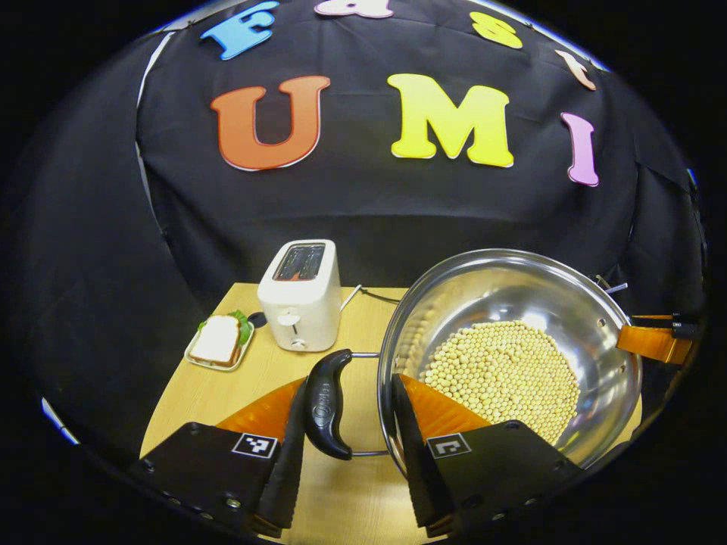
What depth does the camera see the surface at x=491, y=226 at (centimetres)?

60 centimetres.

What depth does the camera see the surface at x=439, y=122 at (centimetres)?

48 centimetres.

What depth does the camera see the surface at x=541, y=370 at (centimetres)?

17 centimetres.

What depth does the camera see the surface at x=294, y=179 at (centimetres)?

55 centimetres.

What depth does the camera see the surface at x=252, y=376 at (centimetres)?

37 centimetres.

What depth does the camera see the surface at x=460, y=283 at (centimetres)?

22 centimetres.

